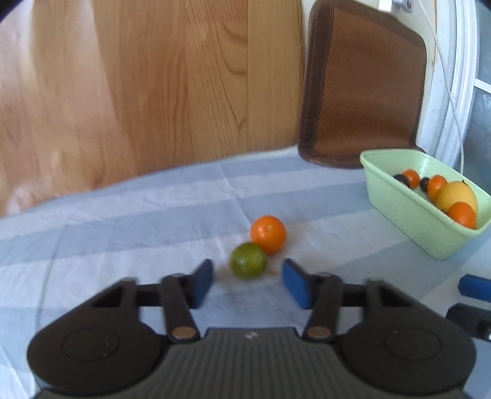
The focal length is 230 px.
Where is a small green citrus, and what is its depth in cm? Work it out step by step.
Location: (248, 261)
Endpoints: (235, 275), (262, 248)
Apparent size = sqrt((262 - 235)**2 + (275 - 248)**2) = 38 px
Real size ~ 2.7 cm
Distance from the camera = focal length * real size / apparent size = 230 * 2.7 / 38 = 16.3 cm
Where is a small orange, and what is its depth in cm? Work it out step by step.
Location: (268, 234)
Endpoints: (254, 221), (284, 246)
Apparent size = sqrt((284 - 254)**2 + (246 - 221)**2) = 39 px
Real size ~ 3.1 cm
Distance from the camera = focal length * real size / apparent size = 230 * 3.1 / 39 = 18.3 cm
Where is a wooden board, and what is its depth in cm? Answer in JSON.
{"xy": [153, 92], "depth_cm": 26.7}
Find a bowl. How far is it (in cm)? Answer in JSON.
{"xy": [408, 215], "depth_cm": 19.1}
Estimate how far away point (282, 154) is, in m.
0.389
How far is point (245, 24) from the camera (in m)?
0.245
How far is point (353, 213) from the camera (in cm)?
23.7
